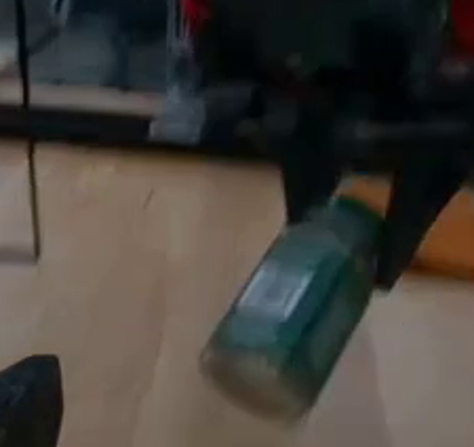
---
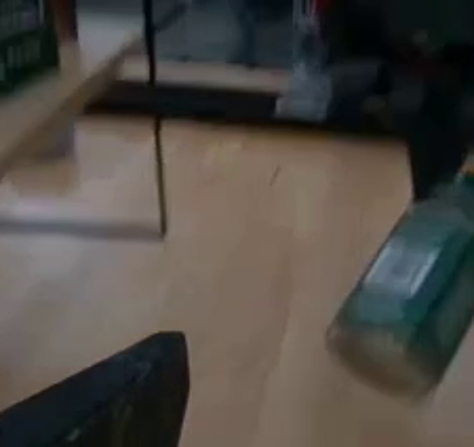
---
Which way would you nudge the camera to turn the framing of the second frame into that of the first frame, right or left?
Right.
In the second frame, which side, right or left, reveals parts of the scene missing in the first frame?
Left.
